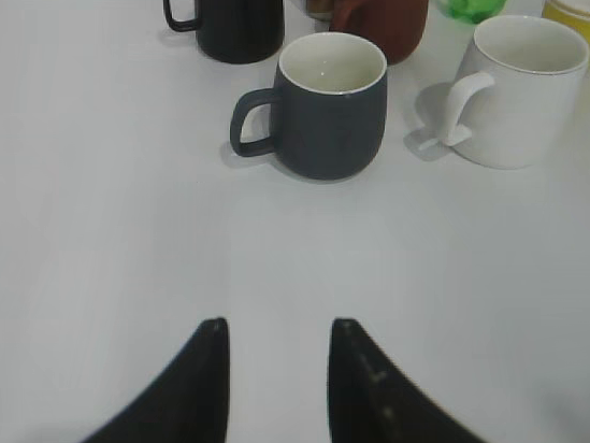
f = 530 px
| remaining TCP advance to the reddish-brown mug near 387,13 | 40.6 centimeters. |
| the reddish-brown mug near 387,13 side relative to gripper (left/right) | Right. |
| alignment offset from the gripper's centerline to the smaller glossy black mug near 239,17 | 2.9 centimeters left, then 6.7 centimeters up. |
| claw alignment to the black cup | 4.1 centimeters right, then 1.5 centimeters up. |
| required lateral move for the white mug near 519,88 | Right. |
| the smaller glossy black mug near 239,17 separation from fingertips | 42.5 centimeters. |
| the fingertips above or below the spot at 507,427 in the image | Above. |
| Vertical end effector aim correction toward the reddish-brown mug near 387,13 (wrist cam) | Up. |
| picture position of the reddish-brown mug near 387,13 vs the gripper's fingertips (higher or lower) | Higher. |
